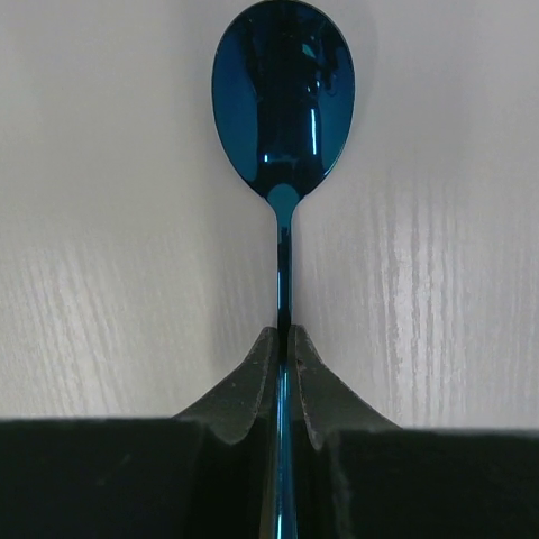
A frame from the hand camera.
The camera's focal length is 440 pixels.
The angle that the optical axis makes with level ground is 75°.
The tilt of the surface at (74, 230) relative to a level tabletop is 0°.
